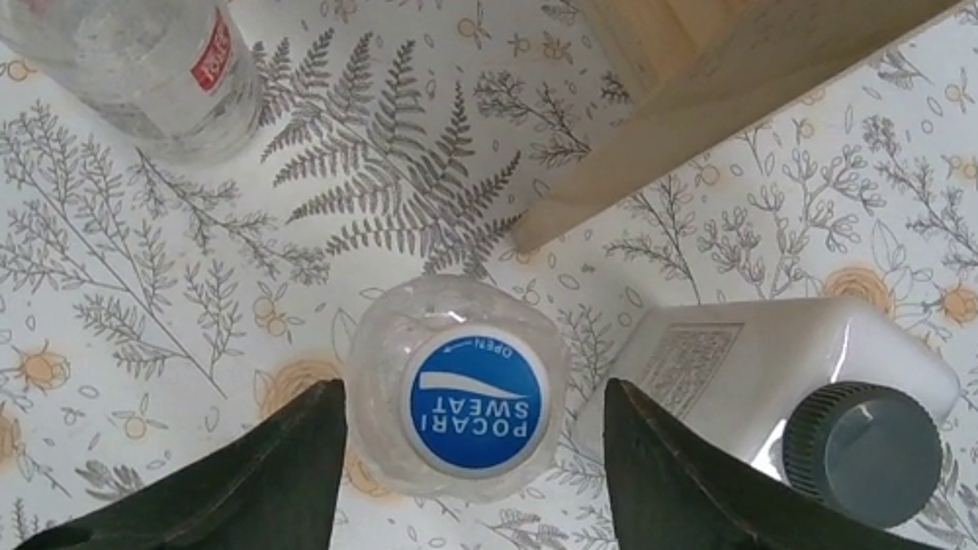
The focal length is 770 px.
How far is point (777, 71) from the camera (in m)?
0.113
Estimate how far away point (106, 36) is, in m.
0.204
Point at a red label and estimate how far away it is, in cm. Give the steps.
Position in the image: (212, 65)
Opposite edges: (201, 89), (227, 25)
Apparent span = √((227 - 201)² + (89 - 25)²) = 69 px
True span ≈ 2.3 cm
Depth = focal length · true span / apparent span = 770 · 2.3 / 69 = 25.7 cm
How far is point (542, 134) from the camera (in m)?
0.362
